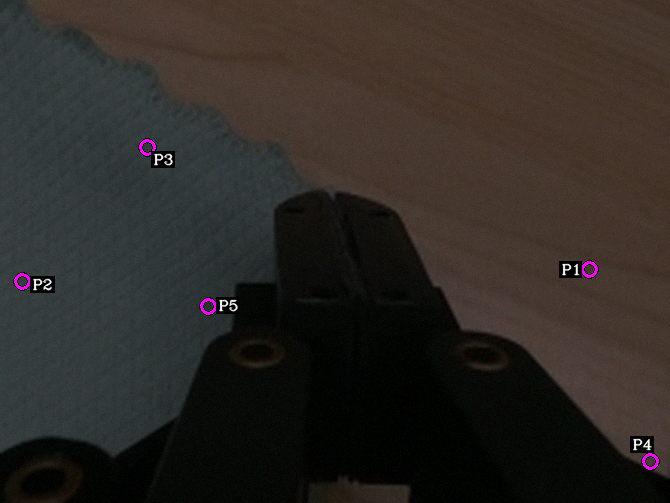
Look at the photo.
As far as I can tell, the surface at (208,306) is 98 mm from the camera.
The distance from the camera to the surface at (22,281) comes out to 113 mm.
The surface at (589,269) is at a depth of 131 mm.
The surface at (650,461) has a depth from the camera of 119 mm.
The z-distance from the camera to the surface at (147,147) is 109 mm.
